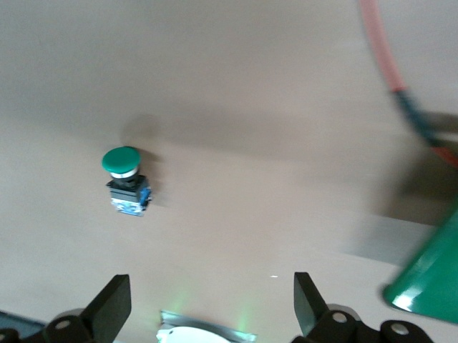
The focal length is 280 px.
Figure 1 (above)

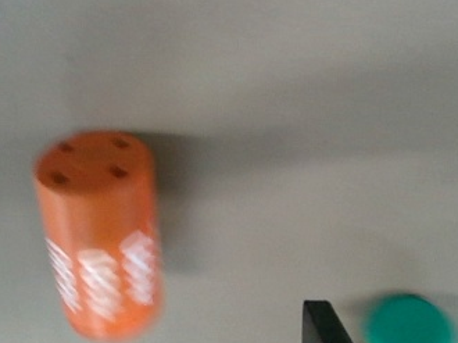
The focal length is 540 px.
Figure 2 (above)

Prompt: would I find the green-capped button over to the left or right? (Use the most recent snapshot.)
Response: Right

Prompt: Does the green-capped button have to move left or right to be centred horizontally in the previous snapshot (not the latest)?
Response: Right

